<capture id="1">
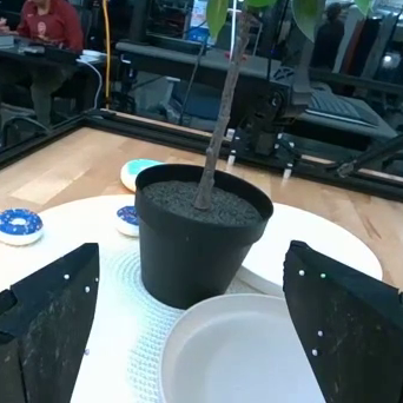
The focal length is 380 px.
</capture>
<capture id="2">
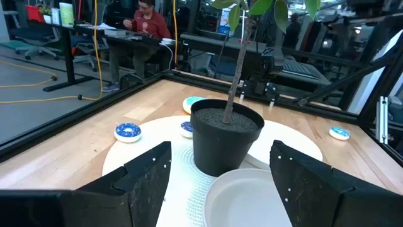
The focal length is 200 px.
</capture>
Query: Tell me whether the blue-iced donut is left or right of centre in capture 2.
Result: Left
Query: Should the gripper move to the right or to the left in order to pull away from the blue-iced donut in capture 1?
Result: Right
